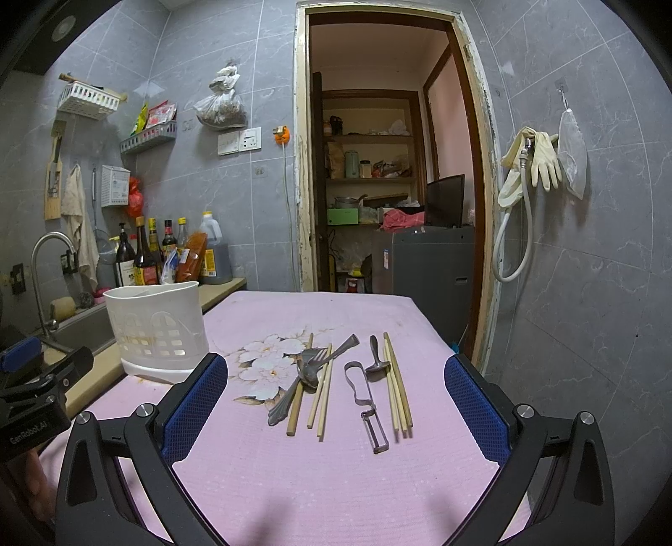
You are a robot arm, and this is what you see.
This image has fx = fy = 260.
Prompt: What distance separates point (x=447, y=319) from the camera? Tell me briefly.
Response: Maybe 1.308 m.

Prompt: Find the distance between point (x=463, y=467) and the camera. Tell me briefly.
Response: Roughly 0.154 m.

Prompt: Who is nearer to the camera, point (x=473, y=87) or point (x=245, y=403)? Tell me briefly.
Response: It's point (x=245, y=403).

Prompt: In this picture, how far from the camera is point (x=395, y=447)? Tell me briefly.
Response: I'd say 0.193 m.

Prompt: the depth at point (x=260, y=376)? Tell me briefly.
Response: It's about 0.311 m away.

Prompt: Report the depth value at point (x=135, y=341). Tell me briefly.
Response: Point (x=135, y=341) sits about 0.271 m away.

